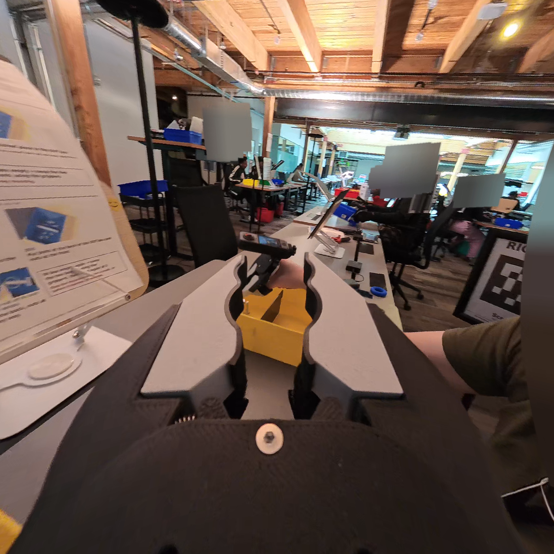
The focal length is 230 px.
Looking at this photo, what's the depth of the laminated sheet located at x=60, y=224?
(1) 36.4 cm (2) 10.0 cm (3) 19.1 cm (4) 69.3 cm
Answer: (1) 36.4 cm
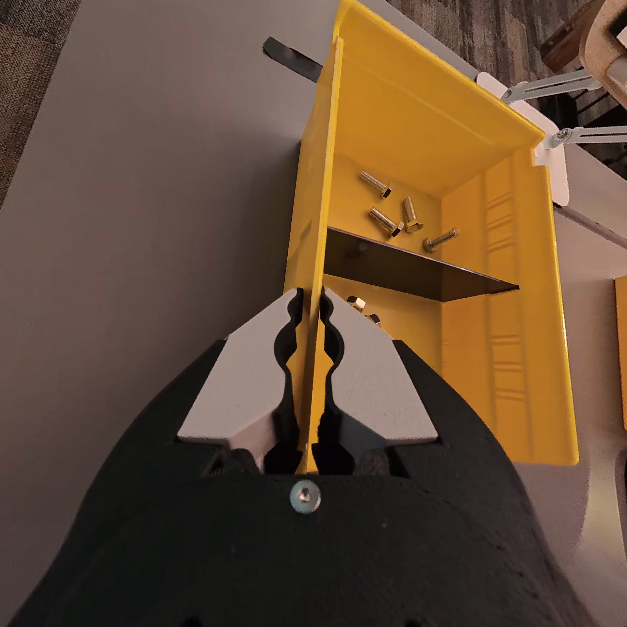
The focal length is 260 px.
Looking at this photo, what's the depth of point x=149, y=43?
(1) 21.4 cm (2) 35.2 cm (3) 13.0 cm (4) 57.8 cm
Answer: (1) 21.4 cm
